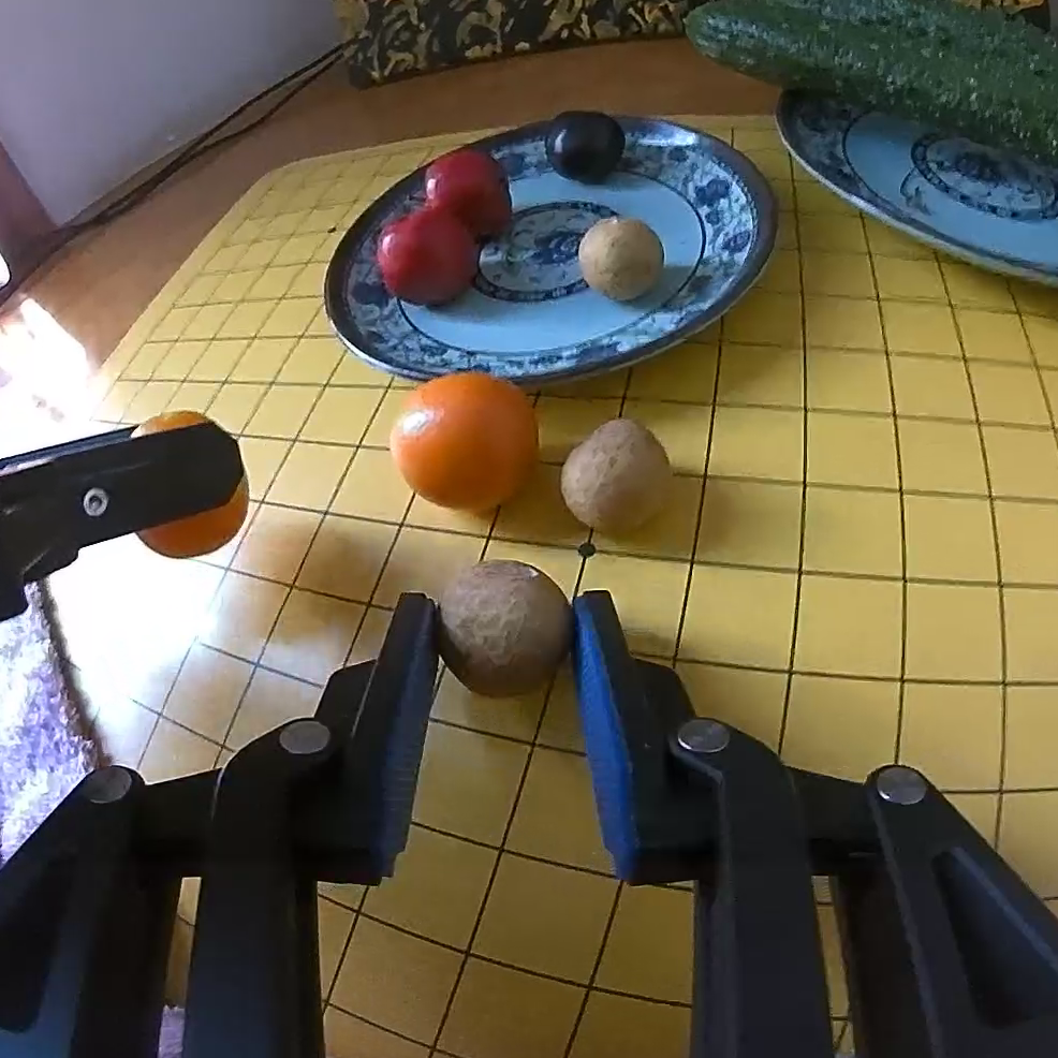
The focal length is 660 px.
### Along the camera's axes, how far is it from the dark glossy round fruit @ <587, 144> to the small brown fruit @ <503, 610> in each of left/right, up/down and forward/back? In cm, please. A rough figure will do.
3 centimetres left; 14 centimetres down; 11 centimetres back

### Robot gripper fingers open to 3.6 centimetres: is the small brown fruit @ <503, 610> too wide to fit between them? Return a boolean.
false

### i need to know: does the small brown fruit @ <503, 610> go farther from the camera or closer to the camera when it's moved to the blue-patterned plate @ <527, 323>?
farther

### The dark glossy round fruit @ <587, 144> is the goal: which vertical direction on screen gets the blue-patterned plate @ <527, 323> there?
up

